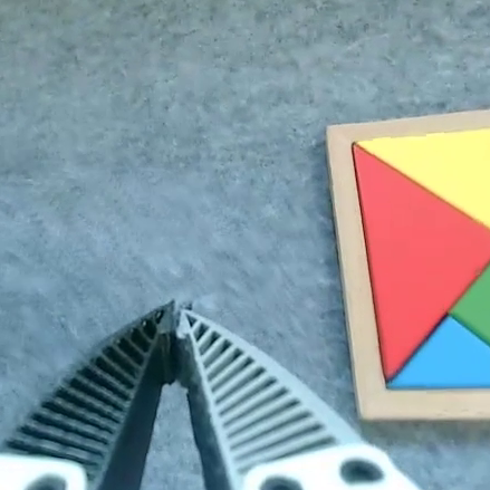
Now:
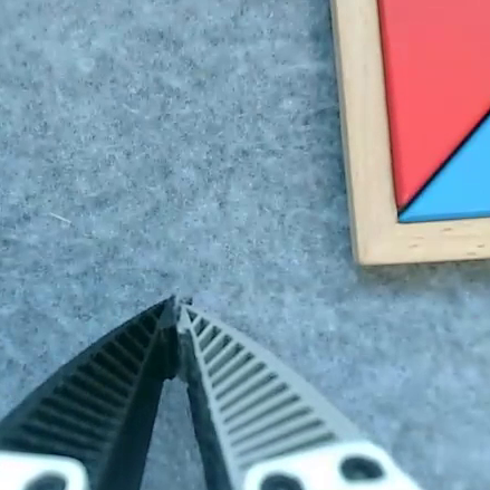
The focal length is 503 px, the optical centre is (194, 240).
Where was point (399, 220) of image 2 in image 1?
[386, 387]
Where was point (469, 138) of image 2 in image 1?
[431, 335]
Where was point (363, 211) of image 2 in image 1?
[362, 380]
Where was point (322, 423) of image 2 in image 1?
on the gripper
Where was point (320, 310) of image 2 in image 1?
hidden
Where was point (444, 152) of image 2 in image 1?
[414, 343]
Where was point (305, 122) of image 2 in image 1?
[321, 317]
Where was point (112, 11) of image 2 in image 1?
[196, 240]
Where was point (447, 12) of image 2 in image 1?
[409, 254]
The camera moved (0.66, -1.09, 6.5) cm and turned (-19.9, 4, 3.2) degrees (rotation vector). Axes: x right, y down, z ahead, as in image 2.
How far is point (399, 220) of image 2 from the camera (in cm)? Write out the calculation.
Match in image 1: (386, 387)
Lens distortion: small
Without the rotation = (386, 387) rotated by (19.9, -4, -3.2) degrees = (343, 198)
Shift in x = 343 - 399 = -56 px
Pixels from centre = 343 - 194 = 149 px
Depth = (focal length · move right - pixels from centre · move ahead) / shift = (503 · 0.66 - 149 · 6.5) / (-56) = (331.98 - 968.5) / (-56) = -636.52 / (-56) = 11.4 cm
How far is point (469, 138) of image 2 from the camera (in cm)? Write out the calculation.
Match in image 1: (431, 335)
Lens distortion: small
Without the rotation = (431, 335) rotated by (19.9, -4, -3.2) degrees = (389, 146)
Shift in x = 389 - 469 = -80 px
Pixels from centre = 389 - 194 = 195 px
Depth = (focal length · move right - pixels from centre · move ahead) / shift = (503 · 0.66 - 195 · 6.5) / (-80) = (331.98 - 1267.5) / (-80) = -935.52 / (-80) = 11.7 cm
